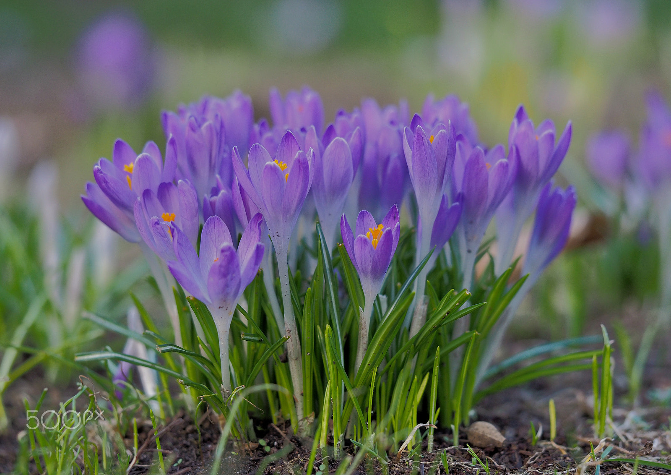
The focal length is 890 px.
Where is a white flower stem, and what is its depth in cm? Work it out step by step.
Position in the image: (291, 331)
Edge pixels: (280, 248), (302, 417)
Apparent size = √((302 − 280)² + (417 − 248)²) = 170 px
Physical size ≈ 6.0 cm
Distance from the camera = focal length × physical size ÷ apparent size = 890 × 6.0 ÷ 170 = 31.4 cm
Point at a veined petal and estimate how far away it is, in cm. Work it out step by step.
Position in the image: (296, 189)
Edge pixels: (287, 232), (303, 152)
Apparent size = √((303 − 287)² + (232 − 152)²) = 82 px
Physical size ≈ 2.7 cm
Distance from the camera = focal length × physical size ÷ apparent size = 890 × 2.7 ÷ 82 = 29.3 cm
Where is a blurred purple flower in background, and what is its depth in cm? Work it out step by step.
Position in the image: (526, 178)
Edge pixels: (497, 274), (544, 120)
Apparent size = √((544 − 497)² + (274 − 120)²) = 161 px
Physical size ≈ 5.9 cm
Distance from the camera = focal length × physical size ÷ apparent size = 890 × 5.9 ÷ 161 = 32.6 cm
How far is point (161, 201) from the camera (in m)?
0.303
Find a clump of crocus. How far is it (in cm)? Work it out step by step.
Position in the image: (281, 219)
Edge pixels: (287, 131), (299, 414)
Apparent size = √((299 − 287)² + (414 − 131)²) = 283 px
Physical size ≈ 9.3 cm
Distance from the camera = focal length × physical size ÷ apparent size = 890 × 9.3 ÷ 283 = 29.2 cm
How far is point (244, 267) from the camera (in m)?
0.288
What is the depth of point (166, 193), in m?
0.301
